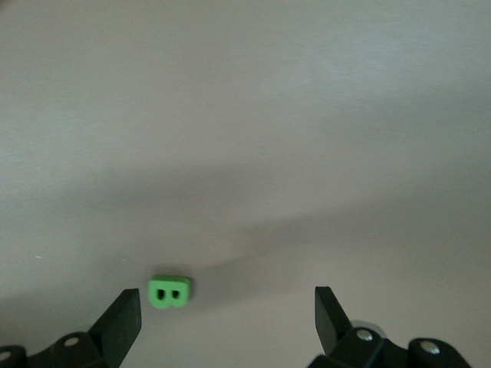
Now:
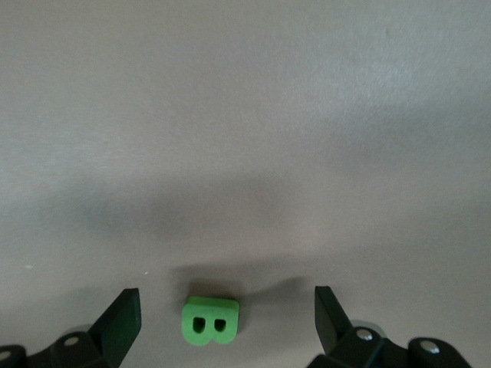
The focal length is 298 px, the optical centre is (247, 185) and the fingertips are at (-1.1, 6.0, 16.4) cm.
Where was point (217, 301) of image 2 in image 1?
[174, 277]
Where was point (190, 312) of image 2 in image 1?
[154, 286]
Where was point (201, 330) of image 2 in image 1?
[162, 298]
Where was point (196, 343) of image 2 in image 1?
[159, 307]
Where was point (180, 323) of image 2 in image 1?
[147, 293]
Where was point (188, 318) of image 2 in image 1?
[153, 290]
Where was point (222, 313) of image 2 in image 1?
[177, 286]
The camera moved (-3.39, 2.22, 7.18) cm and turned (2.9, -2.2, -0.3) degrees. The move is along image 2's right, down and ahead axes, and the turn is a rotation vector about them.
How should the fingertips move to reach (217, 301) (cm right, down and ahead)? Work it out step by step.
Same point in image 1: (174, 277)
Lens distortion: small
With the camera's turn undone = (174, 277) rotated by (-2.9, 2.2, 0.3) degrees = (184, 293)
Disparity in x = 184 - 217 = -33 px
Pixels from centre = 184 - 247 = -63 px
Depth = (focal length * move right - pixels from centre * move ahead) / disparity = (298 * (-3.39) - (-63) * 7.18) / (-33) = (-1010.22 - (-452.34)) / (-33) = -557.88 / (-33) = 16.9 cm
Right of the camera = (x - centre x) * depth / focal length = (217 - 247) * 16.9 / 298 = -1.7 cm
Down from the camera = (y - centre y) * depth / focal length = (301 - 185) * 16.9 / 298 = 6.6 cm
Offset = (right, down, depth) - fingertips = (-1.7, 6.6, 16.9) - (-1.1, 6.0, 16.4) = (-0.6, 0.6, 0.5) cm
Would closing now pinch that exact spot? yes
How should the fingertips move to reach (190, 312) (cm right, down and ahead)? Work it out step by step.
Same point in image 1: (154, 286)
Lens distortion: small
With the camera's turn undone = (154, 286) rotated by (-2.9, 2.2, 0.3) degrees = (164, 301)
Disparity in x = 164 - 190 = -26 px
Pixels from centre = 164 - 247 = -83 px
Depth = (focal length * move right - pixels from centre * move ahead) / disparity = (298 * (-3.39) - (-83) * 7.18) / (-26) = (-1010.22 - (-595.94)) / (-26) = -414.28 / (-26) = 15.9 cm
Right of the camera = (x - centre x) * depth / focal length = (190 - 247) * 15.9 / 298 = -3.0 cm
Down from the camera = (y - centre y) * depth / focal length = (312 - 185) * 15.9 / 298 = 6.8 cm
Offset = (right, down, depth) - fingertips = (-3.0, 6.8, 15.9) - (-1.1, 6.0, 16.4) = (-1.9, 0.8, -0.5) cm
Would closing now pinch that exact spot? yes
